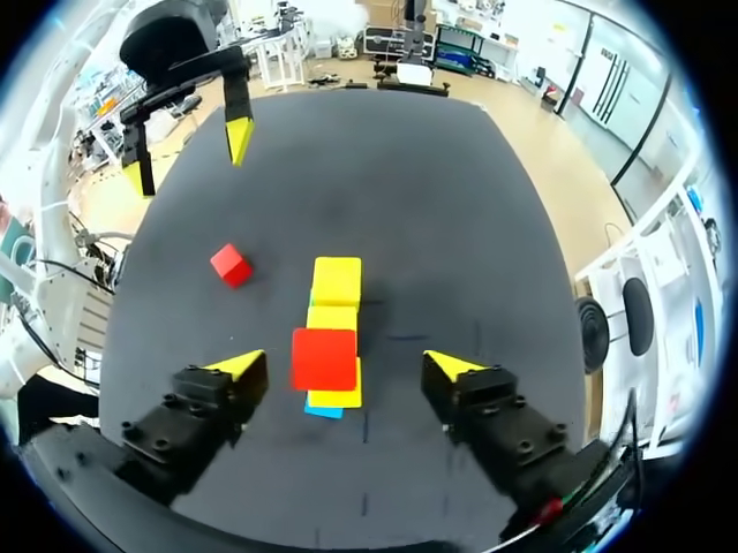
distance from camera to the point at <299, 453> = 0.174 m
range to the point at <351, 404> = 0.122 m
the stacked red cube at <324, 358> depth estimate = 0.105 m
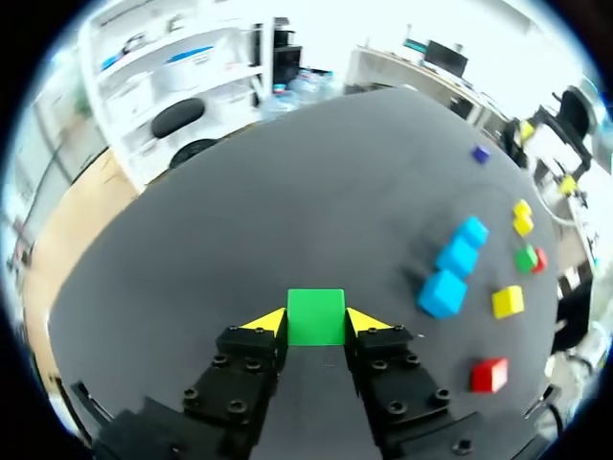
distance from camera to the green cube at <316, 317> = 0.098 m
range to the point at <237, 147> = 0.244 m
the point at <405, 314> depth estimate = 0.156 m
